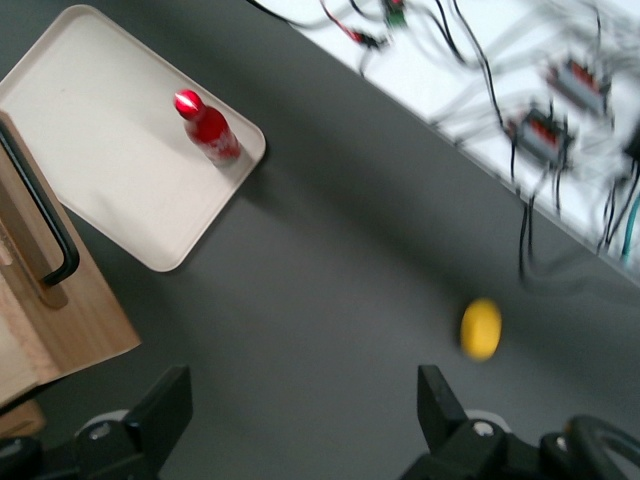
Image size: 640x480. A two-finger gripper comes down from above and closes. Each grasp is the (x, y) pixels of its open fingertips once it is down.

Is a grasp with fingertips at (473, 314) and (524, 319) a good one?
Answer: No

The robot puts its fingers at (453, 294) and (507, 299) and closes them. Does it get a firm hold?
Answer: No

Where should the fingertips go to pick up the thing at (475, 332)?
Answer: [[450, 323], [504, 330]]

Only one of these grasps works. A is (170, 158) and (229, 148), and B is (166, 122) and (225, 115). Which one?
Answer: B

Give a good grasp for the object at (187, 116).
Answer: [[180, 130], [216, 106]]

